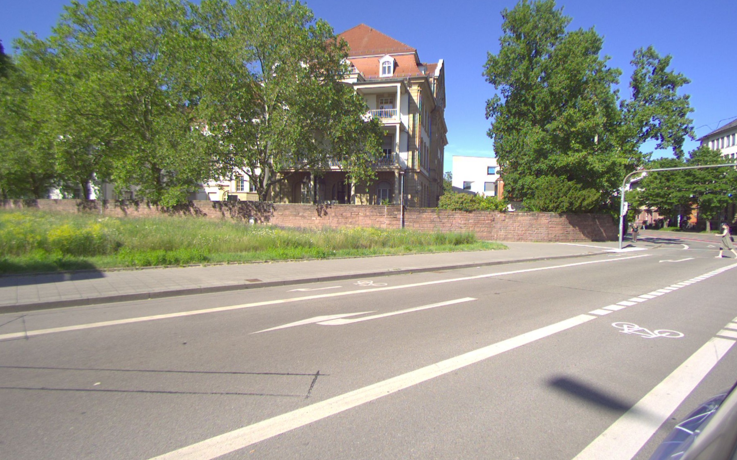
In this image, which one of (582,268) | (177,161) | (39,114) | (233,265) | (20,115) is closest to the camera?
(233,265)

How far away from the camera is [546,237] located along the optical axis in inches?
1253

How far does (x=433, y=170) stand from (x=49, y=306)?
48.8 meters

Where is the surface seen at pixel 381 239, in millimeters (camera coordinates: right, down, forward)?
(569, 400, 18631)

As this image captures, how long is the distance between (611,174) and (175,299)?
33.2 metres

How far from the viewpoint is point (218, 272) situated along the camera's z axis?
10.3 metres

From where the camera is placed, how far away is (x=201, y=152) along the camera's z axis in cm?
2895

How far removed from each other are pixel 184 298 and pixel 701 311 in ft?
31.2

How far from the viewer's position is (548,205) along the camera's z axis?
32917mm

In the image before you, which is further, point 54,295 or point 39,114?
point 39,114

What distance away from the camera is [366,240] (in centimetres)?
1804

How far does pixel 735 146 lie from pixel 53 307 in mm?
104338

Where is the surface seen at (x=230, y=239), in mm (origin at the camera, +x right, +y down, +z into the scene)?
(-4905, 311, 14395)

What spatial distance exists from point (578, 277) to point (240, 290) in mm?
9401

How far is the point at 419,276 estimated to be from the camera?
11691 millimetres

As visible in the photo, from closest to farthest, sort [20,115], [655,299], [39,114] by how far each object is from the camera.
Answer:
1. [655,299]
2. [39,114]
3. [20,115]

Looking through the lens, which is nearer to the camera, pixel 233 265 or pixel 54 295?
pixel 54 295

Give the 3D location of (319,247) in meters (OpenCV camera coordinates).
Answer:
(-1.78, 0.58, 14.66)

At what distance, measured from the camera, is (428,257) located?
52.0 ft

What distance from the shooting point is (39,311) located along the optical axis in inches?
260

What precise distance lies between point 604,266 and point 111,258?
16.2 meters

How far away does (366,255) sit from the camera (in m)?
15.5

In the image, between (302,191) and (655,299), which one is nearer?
(655,299)
